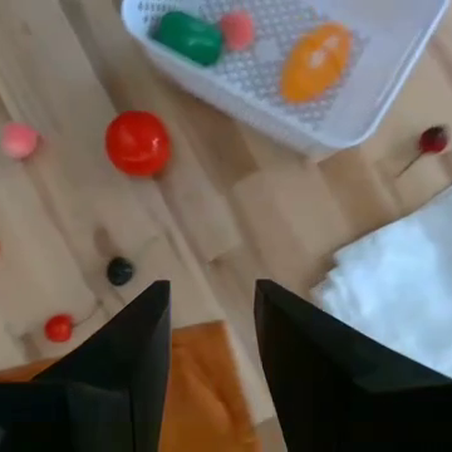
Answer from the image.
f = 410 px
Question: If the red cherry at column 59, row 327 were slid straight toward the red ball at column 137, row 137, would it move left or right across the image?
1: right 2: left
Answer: 1

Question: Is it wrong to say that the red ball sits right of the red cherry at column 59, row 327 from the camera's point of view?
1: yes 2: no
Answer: 2

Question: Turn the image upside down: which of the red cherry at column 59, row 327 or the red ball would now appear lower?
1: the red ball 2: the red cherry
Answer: 1

